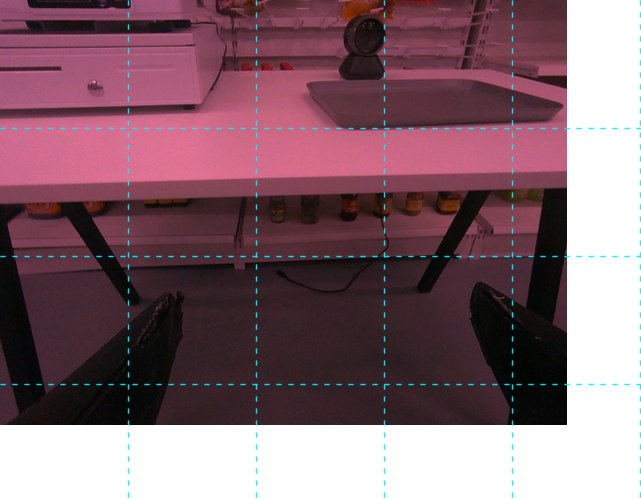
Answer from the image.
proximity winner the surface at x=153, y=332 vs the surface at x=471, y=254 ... the surface at x=153, y=332
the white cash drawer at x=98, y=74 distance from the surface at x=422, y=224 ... 1.26 metres
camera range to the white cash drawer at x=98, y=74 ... 0.54 metres
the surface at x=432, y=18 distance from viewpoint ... 1.43 metres
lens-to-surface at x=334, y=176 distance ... 0.37 metres
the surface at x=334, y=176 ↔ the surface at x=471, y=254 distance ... 1.39 metres
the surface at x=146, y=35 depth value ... 0.53 metres
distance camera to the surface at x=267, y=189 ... 0.37 metres
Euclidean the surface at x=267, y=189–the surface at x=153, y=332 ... 0.30 metres
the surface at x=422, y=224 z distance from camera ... 1.46 metres
